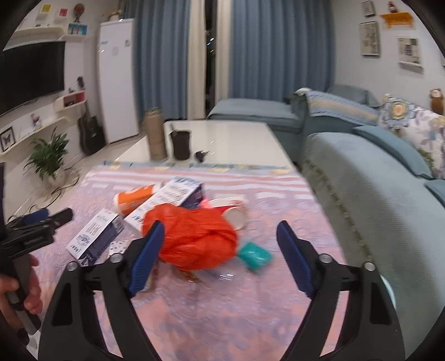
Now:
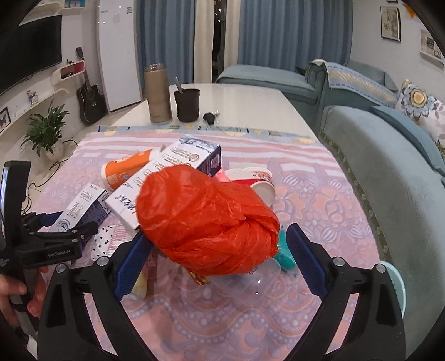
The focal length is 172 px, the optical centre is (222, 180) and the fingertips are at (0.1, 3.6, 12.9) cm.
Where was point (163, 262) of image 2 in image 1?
[162, 266]
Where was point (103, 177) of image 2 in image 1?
[115, 204]
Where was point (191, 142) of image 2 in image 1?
[182, 181]
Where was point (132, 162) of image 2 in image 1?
[139, 194]
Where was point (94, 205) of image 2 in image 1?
[109, 226]
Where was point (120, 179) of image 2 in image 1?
[130, 206]
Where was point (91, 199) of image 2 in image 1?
[107, 221]
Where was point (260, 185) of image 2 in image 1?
[233, 211]
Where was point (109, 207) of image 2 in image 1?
[123, 225]
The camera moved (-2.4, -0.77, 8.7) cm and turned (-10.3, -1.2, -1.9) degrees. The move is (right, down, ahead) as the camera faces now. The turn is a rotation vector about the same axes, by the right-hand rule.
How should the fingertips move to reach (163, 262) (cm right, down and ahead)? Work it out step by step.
In image 1: (162, 266)
Lens distortion: too large to triangulate
Estimated depth ≈ 18.4 cm
Right of the camera ≈ -7.2 cm
Down from the camera ≈ 10.1 cm
From the fingertips = (right, down, depth) - fingertips = (-7.2, 10.1, 18.4) - (0.1, 3.6, 12.9) = (-7.3, 6.5, 5.5) cm
Between the fingers? no
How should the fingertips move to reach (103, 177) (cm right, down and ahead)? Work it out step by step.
In image 1: (115, 204)
Lens distortion: too large to triangulate
Estimated depth ≈ 23.4 cm
Right of the camera ≈ -19.6 cm
Down from the camera ≈ -0.6 cm
From the fingertips = (right, down, depth) - fingertips = (-19.6, -0.6, 23.4) - (0.1, 3.6, 12.9) = (-19.7, -4.2, 10.5) cm
Between the fingers? no
